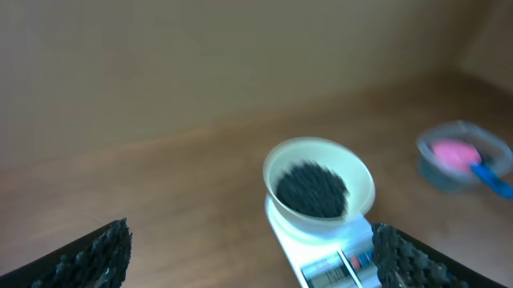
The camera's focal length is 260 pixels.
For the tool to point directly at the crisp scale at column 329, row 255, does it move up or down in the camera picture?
down
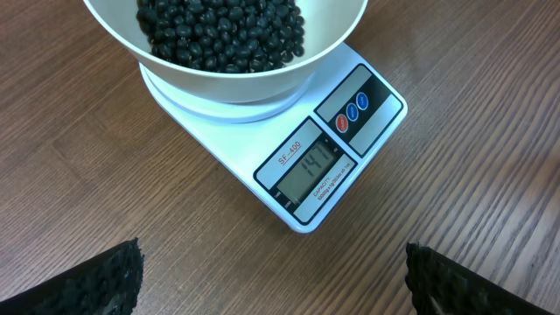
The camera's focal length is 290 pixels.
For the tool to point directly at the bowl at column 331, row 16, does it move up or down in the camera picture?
up
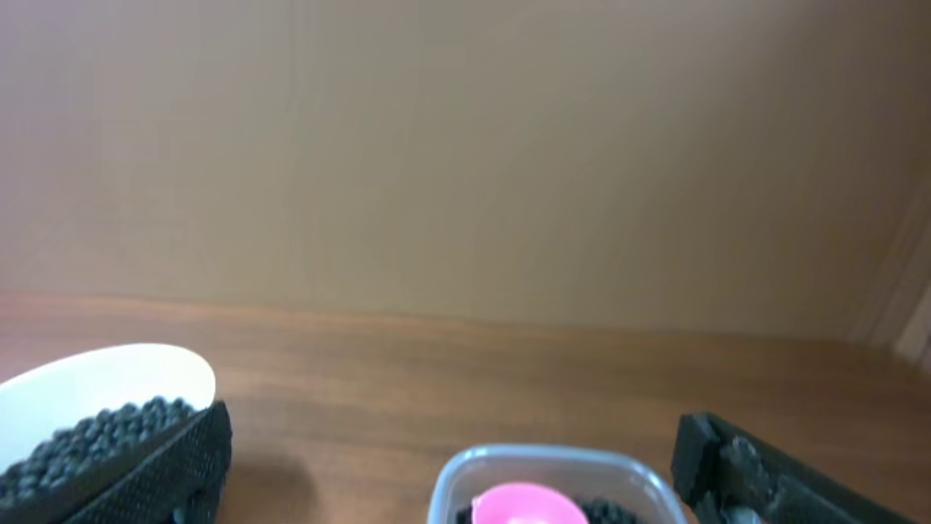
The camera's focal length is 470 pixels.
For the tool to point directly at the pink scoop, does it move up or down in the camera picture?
down
